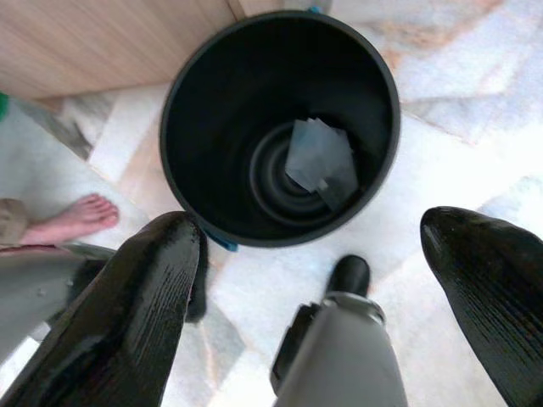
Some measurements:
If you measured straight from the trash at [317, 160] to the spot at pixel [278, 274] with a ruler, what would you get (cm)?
22.6 cm
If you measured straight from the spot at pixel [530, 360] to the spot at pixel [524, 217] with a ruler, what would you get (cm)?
62.6 cm
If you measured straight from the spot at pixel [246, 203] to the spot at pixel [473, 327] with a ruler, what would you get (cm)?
53.6 cm
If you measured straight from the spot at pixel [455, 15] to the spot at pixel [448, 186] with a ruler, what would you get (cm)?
30.2 cm
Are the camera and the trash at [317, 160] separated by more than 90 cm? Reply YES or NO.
NO
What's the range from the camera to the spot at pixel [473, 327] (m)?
0.079 m
